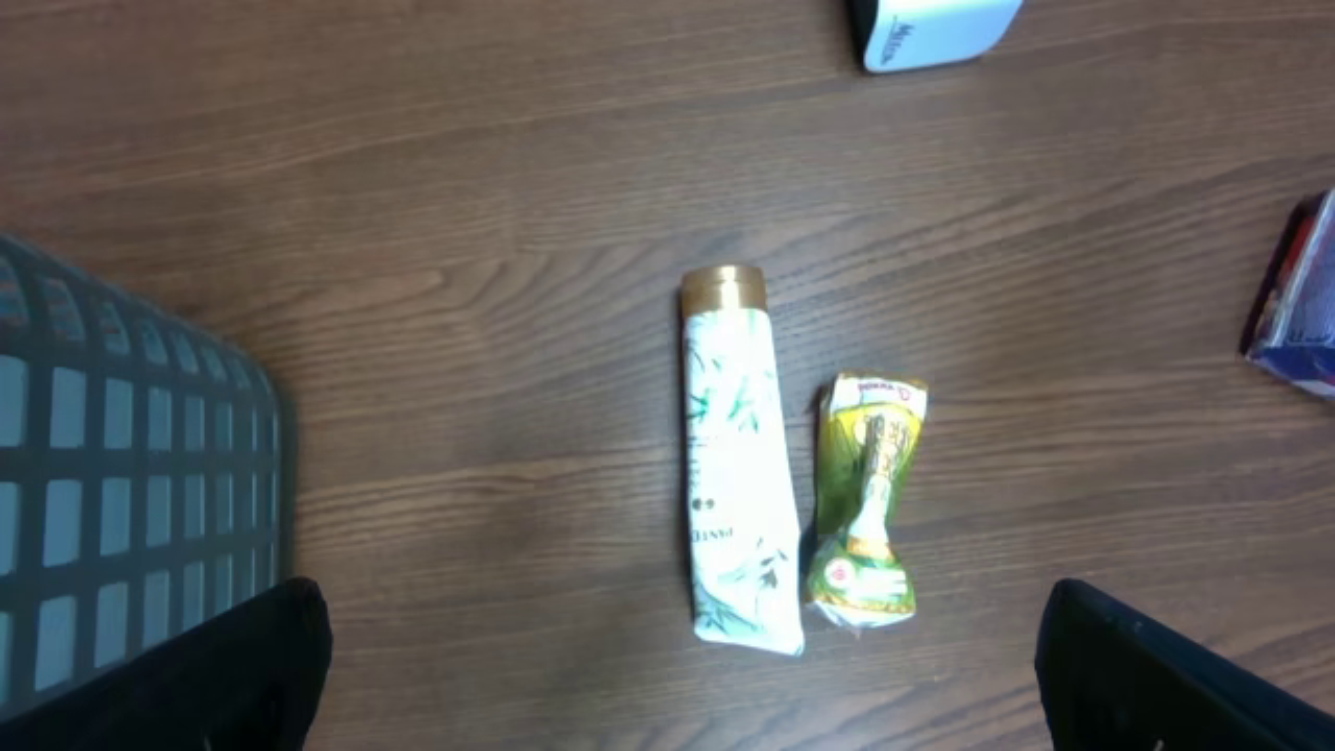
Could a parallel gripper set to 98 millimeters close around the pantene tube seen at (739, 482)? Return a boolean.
true
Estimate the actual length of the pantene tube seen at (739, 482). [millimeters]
~204 millimeters
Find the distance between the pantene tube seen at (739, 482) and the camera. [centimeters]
~36.0 centimeters
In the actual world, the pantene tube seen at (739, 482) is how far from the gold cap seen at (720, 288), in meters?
~0.106 meters
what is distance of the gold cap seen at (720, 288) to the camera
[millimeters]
~376 millimeters
